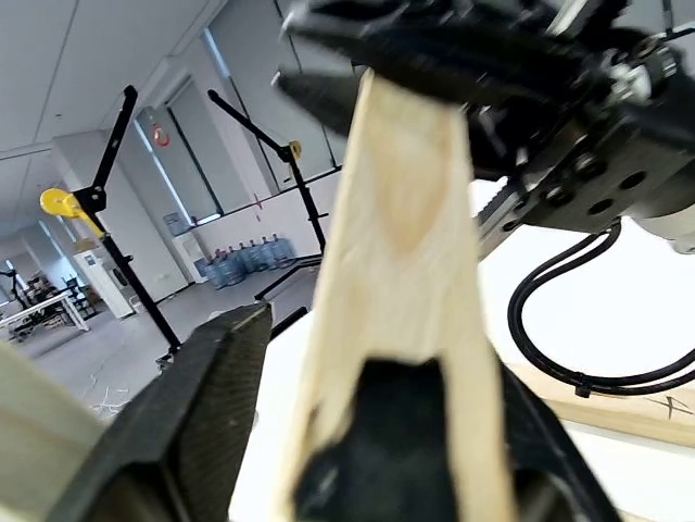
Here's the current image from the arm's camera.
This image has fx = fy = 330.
Comparing how far the point at x=353, y=41 and the point at x=61, y=413 are from the camera, the farther is the point at x=353, y=41.
Measured in 3D, the distance from the point at x=658, y=414 to the point at x=485, y=15 is 0.270 meters.
Between the point at x=200, y=369 and the point at x=485, y=15, the one lying at greater depth is the point at x=485, y=15.
The point at x=677, y=464 is at a depth of 0.209 meters.
For the point at x=606, y=208 versus the point at x=658, y=414, the deeper object is the point at x=658, y=414.
In the real scene, the point at x=200, y=369 and the point at x=677, y=464 are separated by 0.300 meters, point to point.
